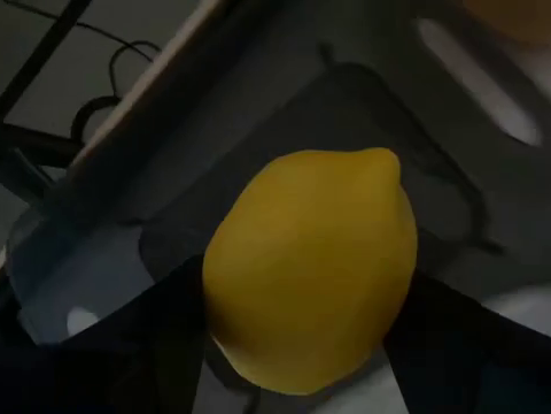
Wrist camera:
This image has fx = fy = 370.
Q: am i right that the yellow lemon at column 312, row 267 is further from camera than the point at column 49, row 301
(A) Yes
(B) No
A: (B)
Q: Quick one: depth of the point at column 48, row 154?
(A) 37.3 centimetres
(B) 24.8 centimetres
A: (B)
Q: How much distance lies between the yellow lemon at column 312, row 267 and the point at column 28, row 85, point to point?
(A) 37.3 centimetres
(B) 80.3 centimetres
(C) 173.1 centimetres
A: (C)
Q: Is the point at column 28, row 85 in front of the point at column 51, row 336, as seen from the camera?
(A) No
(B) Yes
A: (A)
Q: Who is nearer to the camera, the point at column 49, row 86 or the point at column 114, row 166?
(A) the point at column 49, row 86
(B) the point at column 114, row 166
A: (B)
